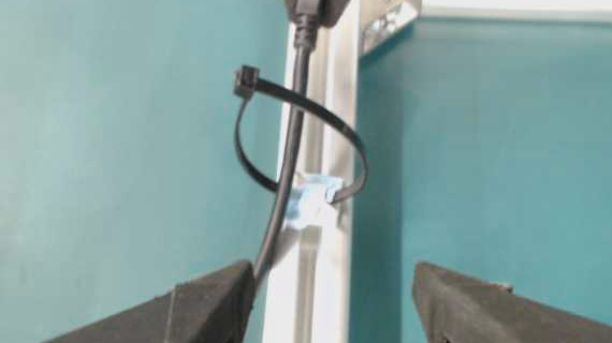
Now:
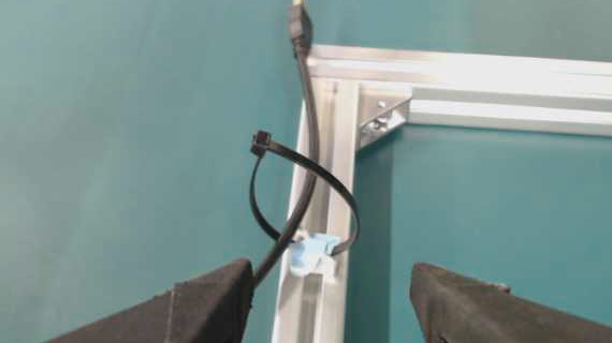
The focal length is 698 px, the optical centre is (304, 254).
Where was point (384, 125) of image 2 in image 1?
[392, 23]
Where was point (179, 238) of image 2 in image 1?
[156, 173]
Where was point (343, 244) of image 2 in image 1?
[345, 190]
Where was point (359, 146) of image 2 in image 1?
[362, 52]
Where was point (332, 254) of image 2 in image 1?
[333, 202]
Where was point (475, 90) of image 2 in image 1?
out of view
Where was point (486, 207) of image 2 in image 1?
[515, 123]
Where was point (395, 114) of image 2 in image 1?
[405, 6]
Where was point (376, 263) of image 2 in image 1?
[386, 198]
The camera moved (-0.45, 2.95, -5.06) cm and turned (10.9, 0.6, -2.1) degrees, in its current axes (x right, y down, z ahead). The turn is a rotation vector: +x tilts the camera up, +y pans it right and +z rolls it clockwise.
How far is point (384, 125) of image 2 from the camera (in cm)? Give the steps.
Match in image 1: (392, 23)
Lens distortion: small
Corrected for the turn = (392, 23) rotated by (-10.9, -0.6, 2.1) degrees = (387, 166)
Parallax in y = 166 − 125 = 41 px
Pixels from centre = 166 − 254 = -88 px
Depth = (focal length × move down − pixels from centre × move ahead) ÷ parallax = (698 × 2.95 − (-88) × (-5.06)) ÷ 41 = (2059.1 − 445.28) ÷ 41 = 1613.82 ÷ 41 = 39.4 cm
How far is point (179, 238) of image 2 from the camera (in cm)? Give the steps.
Match in image 1: (156, 173)
Lens distortion: small
Corrected for the turn = (156, 173) rotated by (-10.9, -0.6, 2.1) degrees = (150, 301)
Parallax in y = 301 − 238 = 63 px
Pixels from centre = 301 − 254 = 47 px
Depth = (focal length × move down − pixels from centre × move ahead) ÷ parallax = (698 × 2.95 − 47 × (-5.06)) ÷ 63 = (2059.1 − (-237.82)) ÷ 63 = 2296.92 ÷ 63 = 36.5 cm
